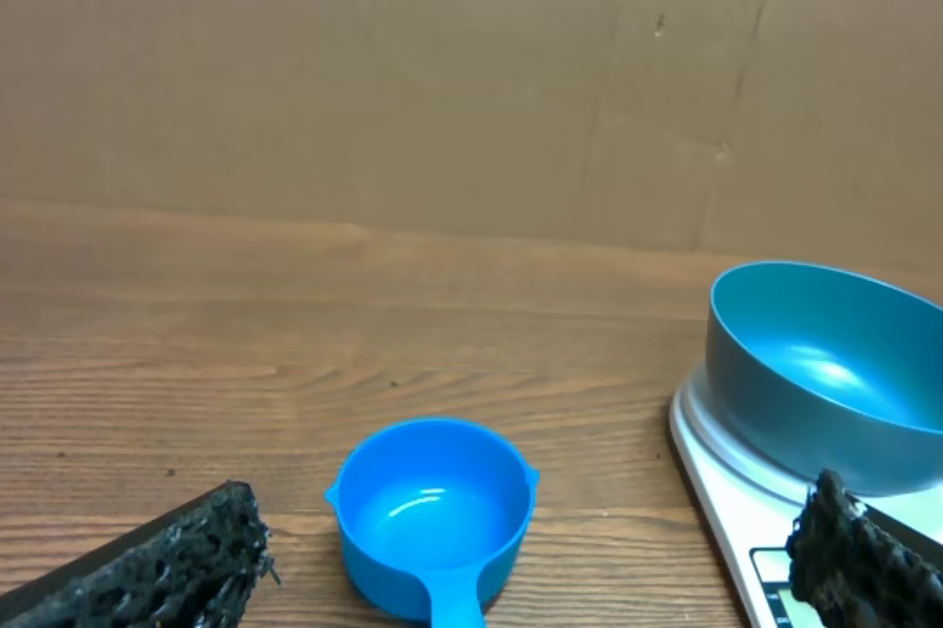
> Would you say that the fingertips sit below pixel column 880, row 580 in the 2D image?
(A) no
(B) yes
A
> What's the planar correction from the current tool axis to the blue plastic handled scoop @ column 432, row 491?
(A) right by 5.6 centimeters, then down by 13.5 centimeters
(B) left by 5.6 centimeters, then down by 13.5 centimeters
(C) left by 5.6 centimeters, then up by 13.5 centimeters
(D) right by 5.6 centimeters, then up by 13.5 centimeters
B
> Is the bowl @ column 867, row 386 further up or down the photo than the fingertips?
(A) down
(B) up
B
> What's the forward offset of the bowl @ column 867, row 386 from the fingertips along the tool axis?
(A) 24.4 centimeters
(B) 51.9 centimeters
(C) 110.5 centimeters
A
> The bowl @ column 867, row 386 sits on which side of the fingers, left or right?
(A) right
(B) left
A
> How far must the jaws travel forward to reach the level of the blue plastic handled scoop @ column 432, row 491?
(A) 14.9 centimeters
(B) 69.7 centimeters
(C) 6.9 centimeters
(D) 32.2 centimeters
A
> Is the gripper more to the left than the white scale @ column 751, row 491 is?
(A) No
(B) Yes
B
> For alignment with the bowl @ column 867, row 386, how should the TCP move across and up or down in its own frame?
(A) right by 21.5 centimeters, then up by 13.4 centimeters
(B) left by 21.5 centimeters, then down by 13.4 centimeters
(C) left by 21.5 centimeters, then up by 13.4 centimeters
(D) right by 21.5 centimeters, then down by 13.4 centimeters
D
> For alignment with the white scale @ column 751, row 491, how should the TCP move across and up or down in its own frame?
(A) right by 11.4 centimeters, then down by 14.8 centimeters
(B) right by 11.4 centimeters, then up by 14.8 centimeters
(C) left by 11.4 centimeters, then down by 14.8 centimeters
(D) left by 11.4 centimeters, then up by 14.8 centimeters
A
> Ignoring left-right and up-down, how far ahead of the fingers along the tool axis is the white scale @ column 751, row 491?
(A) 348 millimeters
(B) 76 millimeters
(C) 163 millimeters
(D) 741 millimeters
C
